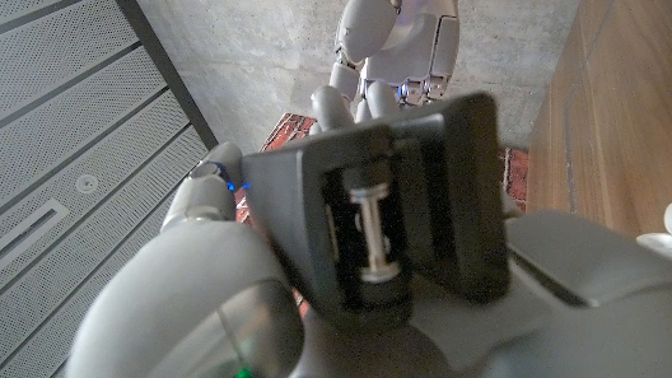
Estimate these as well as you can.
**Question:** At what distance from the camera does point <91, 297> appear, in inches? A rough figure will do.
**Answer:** 48

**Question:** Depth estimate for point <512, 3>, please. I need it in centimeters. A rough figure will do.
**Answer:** 68

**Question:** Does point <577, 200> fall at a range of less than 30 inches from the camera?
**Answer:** Yes.

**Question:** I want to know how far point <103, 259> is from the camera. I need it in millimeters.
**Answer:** 1244

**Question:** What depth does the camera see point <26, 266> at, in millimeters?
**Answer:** 1036

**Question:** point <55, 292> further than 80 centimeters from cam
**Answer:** Yes.

